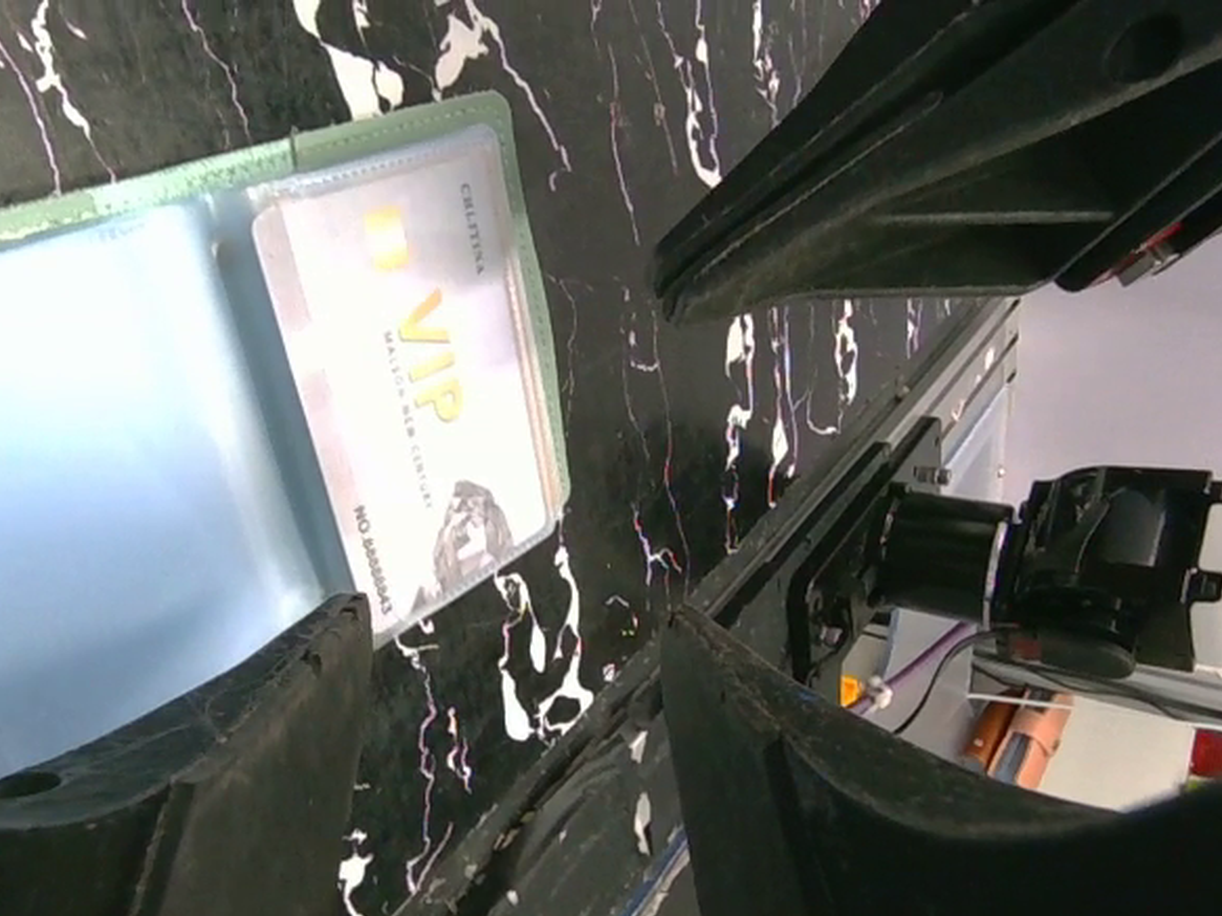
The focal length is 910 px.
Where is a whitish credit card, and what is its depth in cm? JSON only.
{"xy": [384, 250], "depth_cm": 17.1}
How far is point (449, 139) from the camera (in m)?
0.19
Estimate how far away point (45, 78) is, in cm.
13.6
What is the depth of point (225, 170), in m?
0.16
